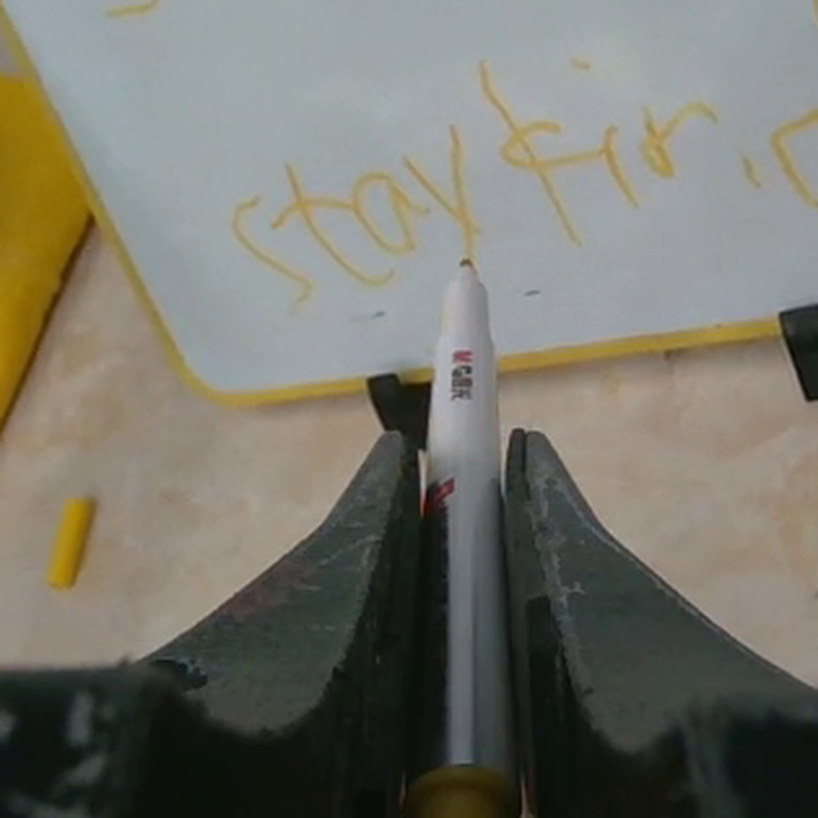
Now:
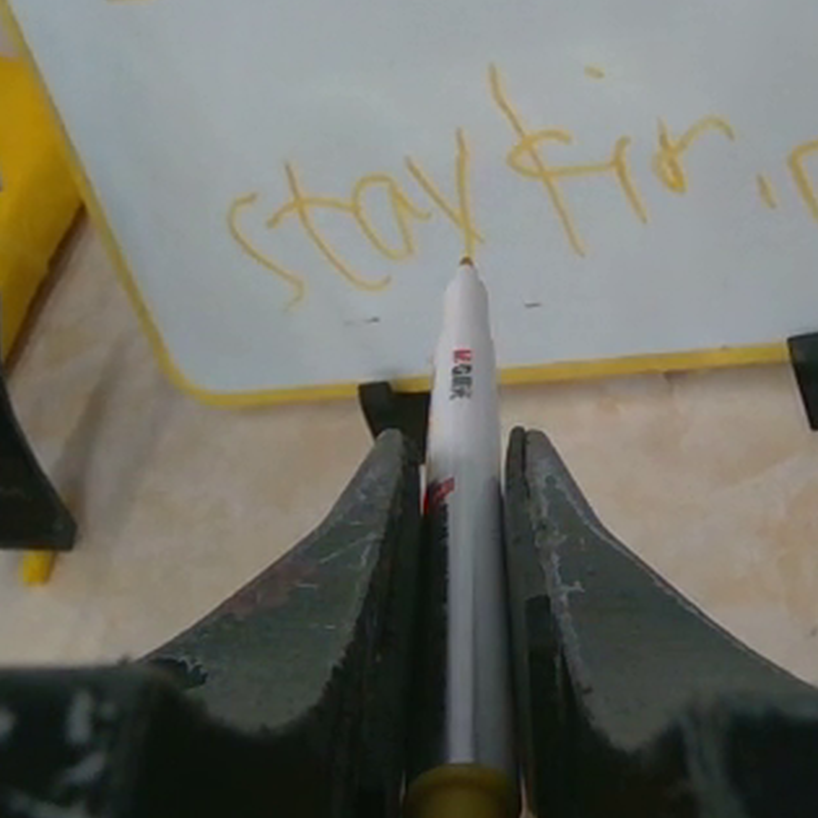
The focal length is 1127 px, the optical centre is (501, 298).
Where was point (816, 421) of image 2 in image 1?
[811, 393]
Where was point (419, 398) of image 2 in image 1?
[423, 393]
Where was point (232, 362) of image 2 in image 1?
[243, 361]
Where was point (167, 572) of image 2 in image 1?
[190, 569]
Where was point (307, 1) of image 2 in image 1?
[300, 7]
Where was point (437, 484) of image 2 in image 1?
on the gripper
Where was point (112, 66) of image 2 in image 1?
[115, 79]
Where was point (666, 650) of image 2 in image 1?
on the gripper
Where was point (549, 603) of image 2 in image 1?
on the gripper
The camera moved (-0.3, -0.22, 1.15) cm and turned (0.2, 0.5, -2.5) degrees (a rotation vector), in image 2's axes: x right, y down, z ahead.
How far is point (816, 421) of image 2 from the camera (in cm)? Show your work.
In image 1: (811, 393)
Lens distortion: small
With the camera's turn undone = (811, 393) rotated by (-0.2, -0.5, 2.5) degrees = (796, 410)
Parallax in x = 796 - 816 = -20 px
Pixels from centre = 796 - 501 = 295 px
Depth = (focal length × move right - pixels from centre × move ahead) / parallax = (1127 × (-0.3) - 295 × 1.15) / (-20) = (-338.1 - 339.25) / (-20) = -677.35 / (-20) = 33.9 cm
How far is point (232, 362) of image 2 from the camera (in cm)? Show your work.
In image 1: (243, 361)
Lens distortion: small
With the camera's turn undone = (243, 361) rotated by (-0.2, -0.5, 2.5) degrees = (230, 354)
Parallax in y = 354 - 362 = -8 px, too small to triangulate
Depth by eye ≈ 44.2 cm
